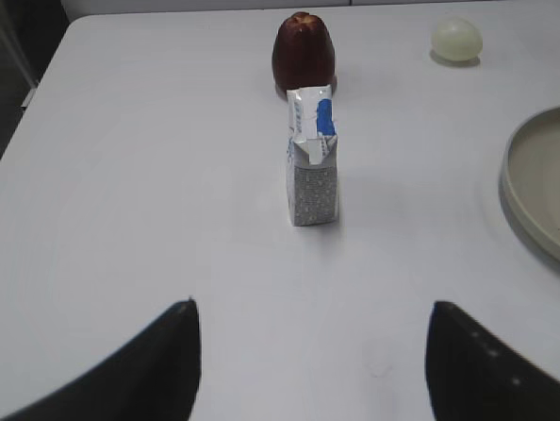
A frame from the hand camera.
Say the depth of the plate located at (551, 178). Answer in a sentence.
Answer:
In camera coordinates, the plate has a depth of 453 millimetres.
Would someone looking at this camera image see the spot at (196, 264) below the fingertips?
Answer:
No.
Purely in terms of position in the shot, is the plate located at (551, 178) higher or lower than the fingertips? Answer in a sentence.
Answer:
In the shot, the plate located at (551, 178) appears higher than the fingertips.
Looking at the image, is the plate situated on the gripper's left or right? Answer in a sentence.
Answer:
The plate is positioned to the gripper's right.
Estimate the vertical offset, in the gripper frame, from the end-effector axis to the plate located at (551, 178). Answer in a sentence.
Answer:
The TCP, moving up or down in the gripper's frame to center on the plate located at (551, 178), needs to go 55 millimetres down.
